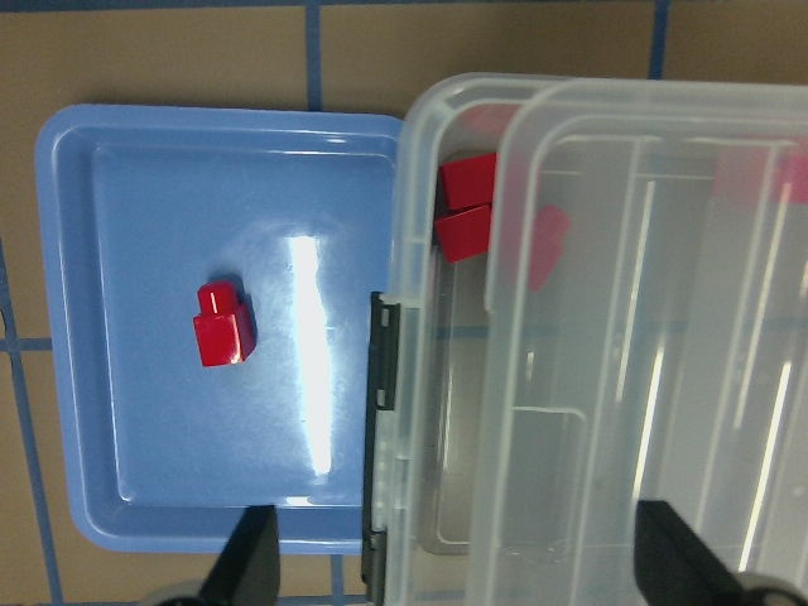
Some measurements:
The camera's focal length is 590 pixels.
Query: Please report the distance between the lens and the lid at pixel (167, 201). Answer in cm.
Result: ~41.5 cm
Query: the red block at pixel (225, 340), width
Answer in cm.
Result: ~3.8 cm
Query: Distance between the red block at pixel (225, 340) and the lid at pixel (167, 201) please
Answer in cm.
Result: ~10.7 cm
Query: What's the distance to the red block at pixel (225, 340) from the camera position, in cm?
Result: ~40.9 cm
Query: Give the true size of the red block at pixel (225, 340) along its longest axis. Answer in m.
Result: ~0.058 m
